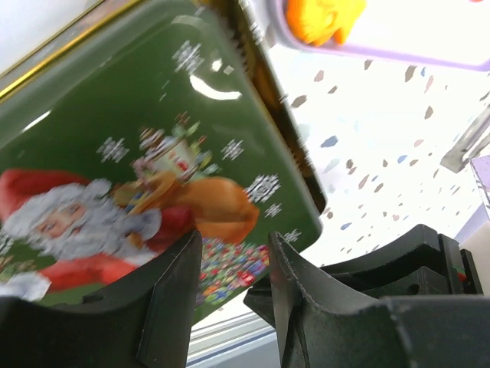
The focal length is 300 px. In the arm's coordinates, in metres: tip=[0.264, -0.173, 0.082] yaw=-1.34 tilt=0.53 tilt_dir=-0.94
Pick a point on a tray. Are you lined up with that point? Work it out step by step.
Tray: at (439, 44)
Going straight down, the gripper lands at: (227, 226)
Error right in the image ≈ 0.239 m
Error up in the image ≈ 0.055 m
Image right, in the arm's axes = (cos(yaw), sin(yaw)) = (cos(-1.34), sin(-1.34)) = (0.229, -0.973)
Image up, in the arm's axes = (-sin(yaw), cos(yaw)) = (0.973, 0.229)
Move = error right · image right + error up · image up = 0.239 · (0.229, -0.973) + 0.055 · (0.973, 0.229) = (0.108, -0.220) m
New position = tip + move = (0.264, -0.173) + (0.108, -0.220) = (0.372, -0.393) m
Distance to move = √(0.108² + (-0.220)²) = 0.245 m
Lined up (within 0.02 m)? 0.245 ≥ 0.02, so no
